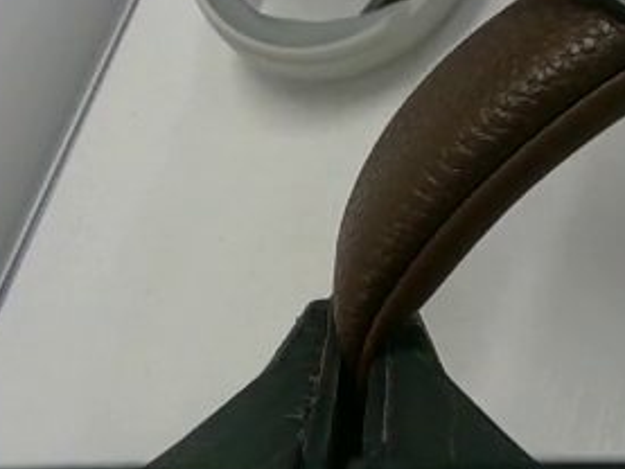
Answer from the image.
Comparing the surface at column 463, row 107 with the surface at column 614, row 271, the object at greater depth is the surface at column 614, row 271.
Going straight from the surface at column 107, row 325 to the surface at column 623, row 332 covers 30.0 centimeters.
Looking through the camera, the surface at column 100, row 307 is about 53.4 centimeters away.
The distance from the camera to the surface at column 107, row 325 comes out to 52.4 centimeters.
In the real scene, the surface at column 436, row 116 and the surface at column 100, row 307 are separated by 45.3 centimeters, point to point.
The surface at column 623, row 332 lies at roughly 34.7 centimeters from the camera.
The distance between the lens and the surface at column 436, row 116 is 10.7 centimeters.
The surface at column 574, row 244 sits 37.5 centimeters from the camera.
